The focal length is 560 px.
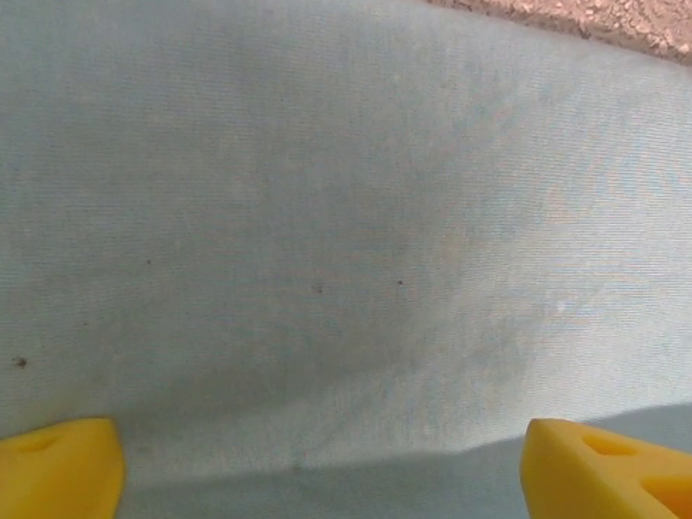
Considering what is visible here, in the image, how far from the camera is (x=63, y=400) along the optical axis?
86 millimetres

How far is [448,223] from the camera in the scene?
11.3cm

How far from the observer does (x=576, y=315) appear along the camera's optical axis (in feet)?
0.423

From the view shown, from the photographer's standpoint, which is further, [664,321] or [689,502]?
[664,321]

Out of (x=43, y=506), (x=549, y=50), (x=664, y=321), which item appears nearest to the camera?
(x=43, y=506)

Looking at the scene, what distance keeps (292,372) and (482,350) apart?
43 mm

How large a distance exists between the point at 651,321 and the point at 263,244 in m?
0.099

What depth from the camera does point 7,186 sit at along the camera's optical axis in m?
0.080

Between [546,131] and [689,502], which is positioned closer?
[689,502]

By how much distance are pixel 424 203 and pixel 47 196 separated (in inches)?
2.65

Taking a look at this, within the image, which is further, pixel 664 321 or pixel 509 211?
pixel 664 321

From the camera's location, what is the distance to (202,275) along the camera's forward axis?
0.302 ft

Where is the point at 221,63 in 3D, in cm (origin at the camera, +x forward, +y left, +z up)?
(9.1, 2.1, 3.3)

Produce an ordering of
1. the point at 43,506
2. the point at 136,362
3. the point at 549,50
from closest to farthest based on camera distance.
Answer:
the point at 43,506 → the point at 136,362 → the point at 549,50

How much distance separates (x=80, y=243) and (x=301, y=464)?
5.5 centimetres

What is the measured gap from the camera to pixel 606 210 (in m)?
0.129

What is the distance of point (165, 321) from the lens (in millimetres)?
91

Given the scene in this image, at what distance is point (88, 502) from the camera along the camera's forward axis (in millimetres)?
82

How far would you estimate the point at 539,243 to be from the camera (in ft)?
0.402

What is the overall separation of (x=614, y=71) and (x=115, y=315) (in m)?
0.115

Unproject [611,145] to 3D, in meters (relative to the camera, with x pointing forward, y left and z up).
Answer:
(0.127, -0.060, 0.026)

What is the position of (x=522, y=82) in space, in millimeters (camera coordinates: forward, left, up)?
(116, -36, 37)
